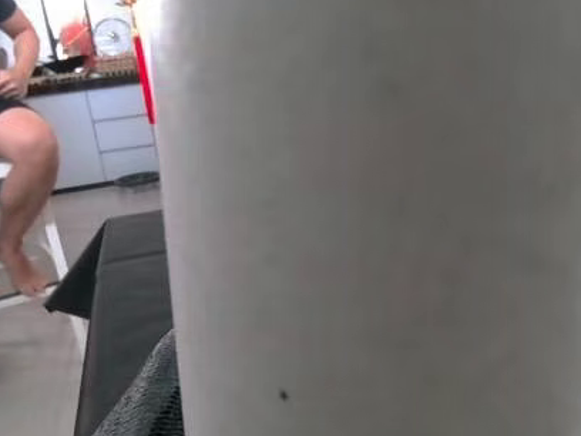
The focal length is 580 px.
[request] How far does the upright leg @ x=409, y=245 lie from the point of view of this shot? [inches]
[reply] 2.0 in
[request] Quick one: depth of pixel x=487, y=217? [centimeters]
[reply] 4.9 cm
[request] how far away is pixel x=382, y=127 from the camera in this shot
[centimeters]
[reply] 4.7 cm
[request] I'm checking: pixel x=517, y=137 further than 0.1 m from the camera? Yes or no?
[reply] no
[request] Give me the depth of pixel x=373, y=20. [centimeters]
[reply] 4.5 cm
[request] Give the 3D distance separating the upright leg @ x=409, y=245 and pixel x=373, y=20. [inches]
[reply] 0.7 in
